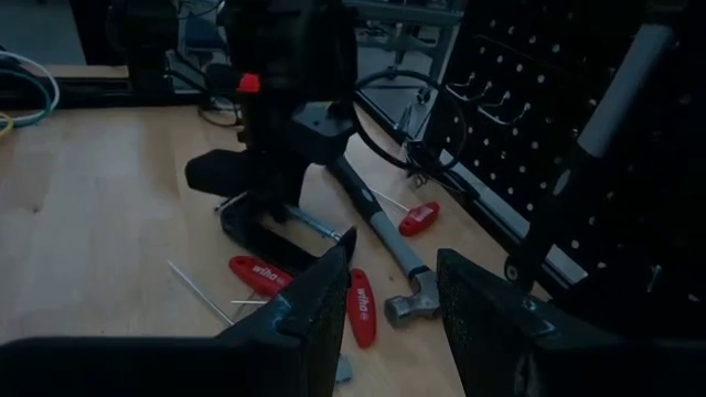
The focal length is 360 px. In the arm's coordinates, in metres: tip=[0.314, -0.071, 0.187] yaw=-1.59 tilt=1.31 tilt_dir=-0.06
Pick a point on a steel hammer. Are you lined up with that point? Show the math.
Steel hammer: at (396, 242)
Where the gripper would land, going straight down: below the image
Gap right in the image ~ 0.059 m
Gap up in the image ~ 0.213 m
Image right, in the arm's axes = (cos(yaw), sin(yaw)) = (cos(-1.59), sin(-1.59)) = (-0.019, -1.000)
Image up, in the arm's axes = (-sin(yaw), cos(yaw)) = (1.000, -0.019)
Move = gap right * image right + gap up * image up = 0.059 * (-0.019, -1.000) + 0.213 * (1.000, -0.019) = (0.212, -0.063) m
New position = tip + move = (0.314, -0.071) + (0.212, -0.063) = (0.526, -0.134) m
Distance to move = sqrt(0.212**2 + (-0.063)**2) = 0.221 m
Lined up (within 0.02 m)? 0.221 >= 0.02, so no
